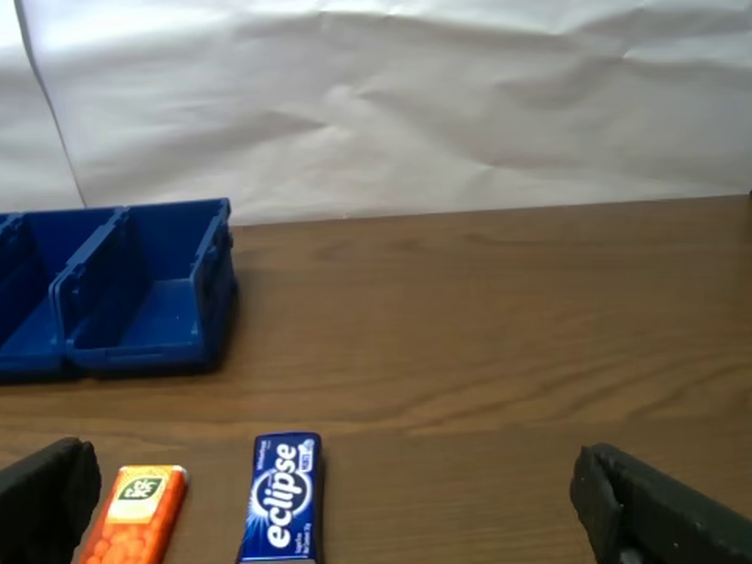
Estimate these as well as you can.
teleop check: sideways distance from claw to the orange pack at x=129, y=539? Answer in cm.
Left 10.6 centimeters.
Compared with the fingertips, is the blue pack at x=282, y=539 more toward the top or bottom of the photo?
Bottom.
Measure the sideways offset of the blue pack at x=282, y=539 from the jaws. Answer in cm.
Left 2.9 centimeters.
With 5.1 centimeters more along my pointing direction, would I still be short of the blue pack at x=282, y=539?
Yes.
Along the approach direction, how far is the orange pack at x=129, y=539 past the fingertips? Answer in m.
0.087 meters.
